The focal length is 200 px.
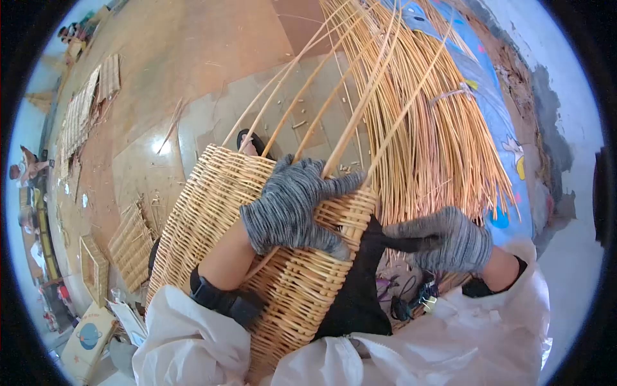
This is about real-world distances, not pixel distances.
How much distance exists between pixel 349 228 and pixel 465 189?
54.8cm

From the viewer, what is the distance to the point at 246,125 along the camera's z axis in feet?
2.365

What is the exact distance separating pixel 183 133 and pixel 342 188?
0.758 m

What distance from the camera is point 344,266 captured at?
22.0 cm

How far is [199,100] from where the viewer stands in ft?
2.177

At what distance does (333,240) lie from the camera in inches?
8.26

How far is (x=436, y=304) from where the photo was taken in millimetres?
271

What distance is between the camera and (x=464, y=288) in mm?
216

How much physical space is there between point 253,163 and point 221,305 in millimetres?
217

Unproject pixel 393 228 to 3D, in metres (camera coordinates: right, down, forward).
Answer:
(0.098, 0.034, 0.208)

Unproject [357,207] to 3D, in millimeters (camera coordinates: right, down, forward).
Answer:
(60, 11, 230)

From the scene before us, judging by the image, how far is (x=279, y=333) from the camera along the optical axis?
0.221 m

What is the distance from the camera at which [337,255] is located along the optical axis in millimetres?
207

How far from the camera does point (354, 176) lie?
228 mm

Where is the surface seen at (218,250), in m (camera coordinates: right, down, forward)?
(-0.108, 0.064, 0.218)
